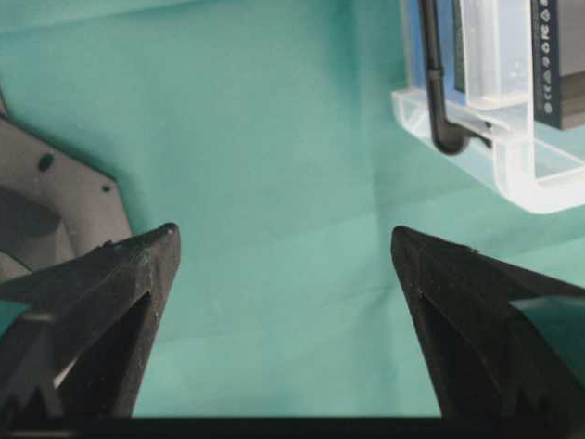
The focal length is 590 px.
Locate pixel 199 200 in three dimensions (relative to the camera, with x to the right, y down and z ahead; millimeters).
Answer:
(-68, -14, 429)

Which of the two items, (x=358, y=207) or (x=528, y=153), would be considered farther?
(x=358, y=207)

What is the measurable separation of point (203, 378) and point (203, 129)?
8.15 inches

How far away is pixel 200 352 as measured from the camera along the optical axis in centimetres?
47.5

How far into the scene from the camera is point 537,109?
1.154ft

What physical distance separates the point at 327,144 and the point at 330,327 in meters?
0.156

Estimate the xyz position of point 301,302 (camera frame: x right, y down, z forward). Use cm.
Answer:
(0.7, 6.7, 47.8)

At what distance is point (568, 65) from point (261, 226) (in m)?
0.232

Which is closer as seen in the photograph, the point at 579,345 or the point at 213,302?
the point at 579,345

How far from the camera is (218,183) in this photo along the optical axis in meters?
0.427

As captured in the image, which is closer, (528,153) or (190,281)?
(528,153)

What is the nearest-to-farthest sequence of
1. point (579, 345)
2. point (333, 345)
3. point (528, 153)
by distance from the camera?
point (579, 345) → point (528, 153) → point (333, 345)

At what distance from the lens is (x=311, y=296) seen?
0.478 m

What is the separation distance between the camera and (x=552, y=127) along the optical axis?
0.351 m

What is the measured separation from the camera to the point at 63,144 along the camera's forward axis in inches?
15.50

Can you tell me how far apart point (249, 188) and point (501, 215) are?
0.211 meters

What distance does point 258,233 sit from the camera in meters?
0.448

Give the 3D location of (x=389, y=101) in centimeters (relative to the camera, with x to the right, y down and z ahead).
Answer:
(7.1, -8.6, 43.2)

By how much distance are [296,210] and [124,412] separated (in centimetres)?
32.6

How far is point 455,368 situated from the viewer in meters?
0.130

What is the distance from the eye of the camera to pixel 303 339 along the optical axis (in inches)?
19.33

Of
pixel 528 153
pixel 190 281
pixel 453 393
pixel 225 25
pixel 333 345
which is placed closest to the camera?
pixel 453 393

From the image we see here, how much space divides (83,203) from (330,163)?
0.178 m
